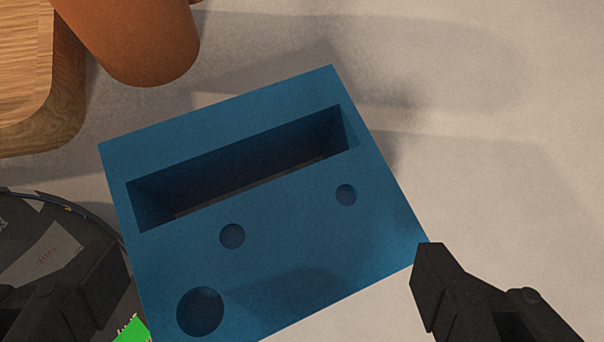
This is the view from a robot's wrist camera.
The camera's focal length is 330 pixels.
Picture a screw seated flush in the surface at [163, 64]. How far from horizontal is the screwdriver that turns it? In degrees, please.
0°
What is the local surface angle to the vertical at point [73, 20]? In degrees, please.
0°
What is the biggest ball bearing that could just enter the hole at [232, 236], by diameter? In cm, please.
1 cm
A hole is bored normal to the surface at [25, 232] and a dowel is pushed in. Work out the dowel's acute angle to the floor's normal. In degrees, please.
17°
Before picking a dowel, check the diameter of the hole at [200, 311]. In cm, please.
2 cm
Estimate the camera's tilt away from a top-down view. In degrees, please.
19°
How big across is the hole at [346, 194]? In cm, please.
1 cm
